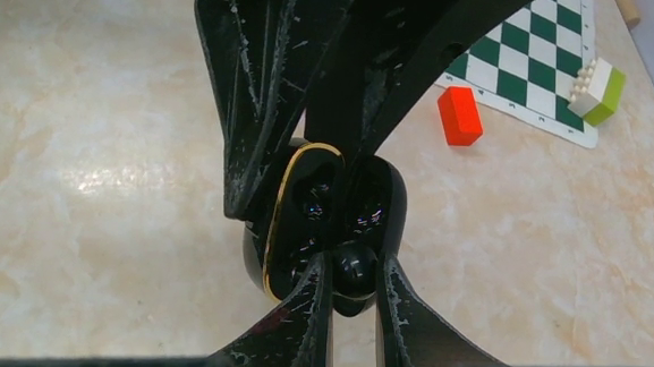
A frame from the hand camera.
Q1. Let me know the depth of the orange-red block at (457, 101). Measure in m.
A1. 0.454 m

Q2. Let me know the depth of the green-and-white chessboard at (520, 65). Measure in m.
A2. 0.540 m

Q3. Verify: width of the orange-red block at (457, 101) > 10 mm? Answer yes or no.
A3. Yes

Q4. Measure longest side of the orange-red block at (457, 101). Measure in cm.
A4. 5.6 cm

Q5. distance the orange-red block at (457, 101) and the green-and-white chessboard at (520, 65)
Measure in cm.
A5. 13.4 cm

